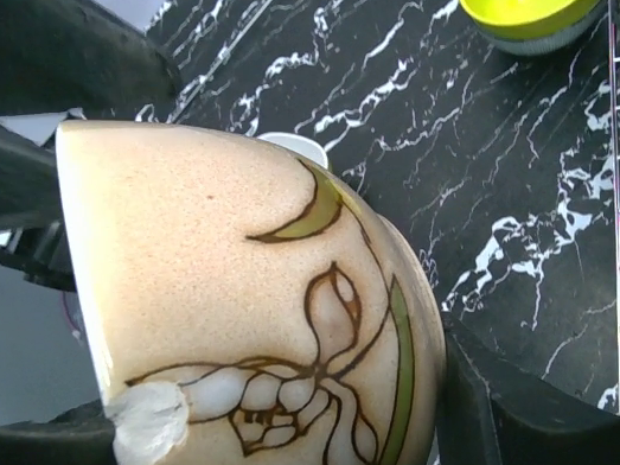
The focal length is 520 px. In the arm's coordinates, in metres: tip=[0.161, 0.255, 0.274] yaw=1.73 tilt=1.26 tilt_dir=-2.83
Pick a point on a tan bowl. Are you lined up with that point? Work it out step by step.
Tan bowl: at (259, 301)
Going straight down, the gripper lands at: (349, 321)
Error right in the picture ≈ 0.022 m (as if seen from straight overhead; perspective puts the point's pixel left of the landing spot)
Error up in the picture ≈ -0.015 m (as if seen from straight overhead; perspective puts the point's pixel above the landing spot)
Picture right, in the arm's axes = (cos(yaw), sin(yaw)) = (cos(1.73), sin(1.73)) = (-0.159, 0.987)
Picture up, in the arm's axes = (-sin(yaw), cos(yaw)) = (-0.987, -0.159)
Move = error right · picture right + error up · picture up = 0.022 · (-0.159, 0.987) + (-0.015) · (-0.987, -0.159) = (0.011, 0.024) m
New position = tip + move = (0.161, 0.255) + (0.011, 0.024) = (0.172, 0.279) m
Length of the move = √(0.011² + 0.024²) = 0.026 m
Lined up (within 0.02 m)? 0.026 ≥ 0.02, so no
